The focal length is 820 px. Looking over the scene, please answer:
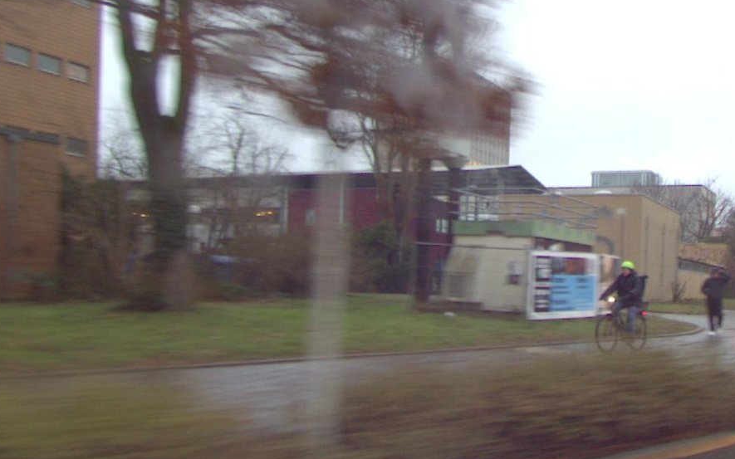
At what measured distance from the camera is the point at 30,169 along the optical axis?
25.6m

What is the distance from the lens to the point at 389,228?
4910 centimetres

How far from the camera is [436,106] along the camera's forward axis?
5824 mm

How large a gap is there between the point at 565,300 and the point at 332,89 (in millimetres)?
16599

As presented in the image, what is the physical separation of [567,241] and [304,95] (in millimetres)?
18897

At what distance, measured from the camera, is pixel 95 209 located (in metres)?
28.2

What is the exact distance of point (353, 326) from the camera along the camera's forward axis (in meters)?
16.0

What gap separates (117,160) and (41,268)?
5.30 meters

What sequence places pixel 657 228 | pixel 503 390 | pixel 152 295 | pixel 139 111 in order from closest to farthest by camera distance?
pixel 503 390 → pixel 152 295 → pixel 139 111 → pixel 657 228

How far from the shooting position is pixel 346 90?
6.19 m

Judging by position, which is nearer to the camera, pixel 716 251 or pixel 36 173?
pixel 36 173

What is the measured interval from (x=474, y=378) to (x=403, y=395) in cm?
89

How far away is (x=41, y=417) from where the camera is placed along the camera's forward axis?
4.60m

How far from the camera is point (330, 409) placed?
6.00 m

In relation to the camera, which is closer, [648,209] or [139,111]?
[139,111]

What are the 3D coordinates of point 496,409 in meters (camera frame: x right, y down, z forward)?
(1.09, 1.46, 6.81)

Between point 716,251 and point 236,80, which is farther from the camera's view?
point 716,251

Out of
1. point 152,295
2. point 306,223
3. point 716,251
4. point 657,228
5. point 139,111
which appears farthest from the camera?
point 716,251

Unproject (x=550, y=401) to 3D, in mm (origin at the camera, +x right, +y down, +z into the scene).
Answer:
(1507, 1361, 6597)

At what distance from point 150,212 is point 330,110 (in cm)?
1269

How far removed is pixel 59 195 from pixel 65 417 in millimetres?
24343

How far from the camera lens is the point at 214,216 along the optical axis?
2619cm

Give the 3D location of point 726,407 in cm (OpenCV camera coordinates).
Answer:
(379, 181, 825)
